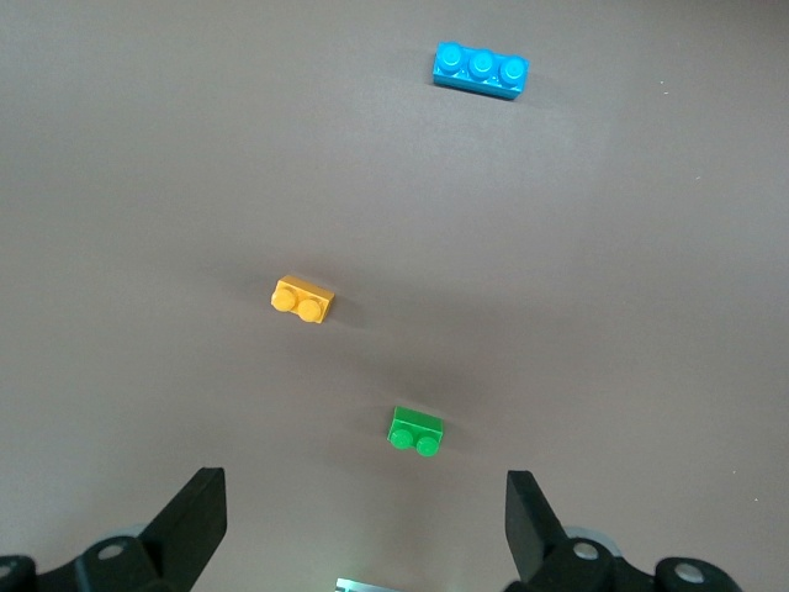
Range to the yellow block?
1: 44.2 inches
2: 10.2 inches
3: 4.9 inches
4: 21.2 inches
4
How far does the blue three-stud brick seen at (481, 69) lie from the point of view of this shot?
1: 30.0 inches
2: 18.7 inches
2
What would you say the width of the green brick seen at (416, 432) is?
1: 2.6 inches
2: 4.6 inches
1
